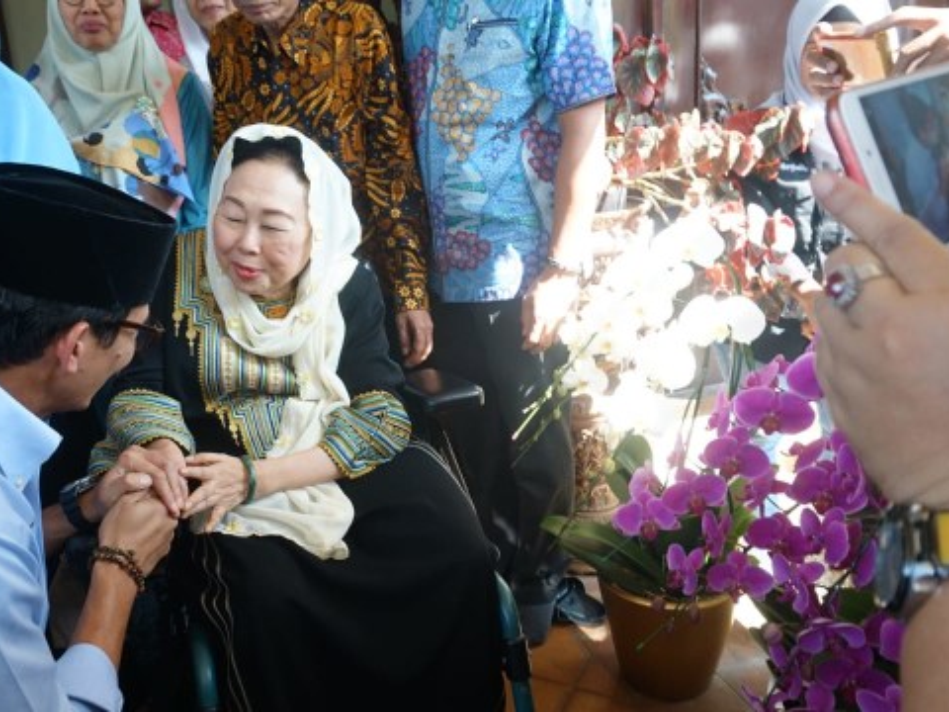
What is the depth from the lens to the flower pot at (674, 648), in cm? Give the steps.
Edge pixels: (603, 605), (733, 605)
Actual size across the view ≈ 25.7 cm
Size in the image = 733 − 603 = 130 px
Focal length ≈ 860 px
Distance from the camera = focal length × actual size / size in the image = 860 × 25.7 / 130 = 170.0 cm
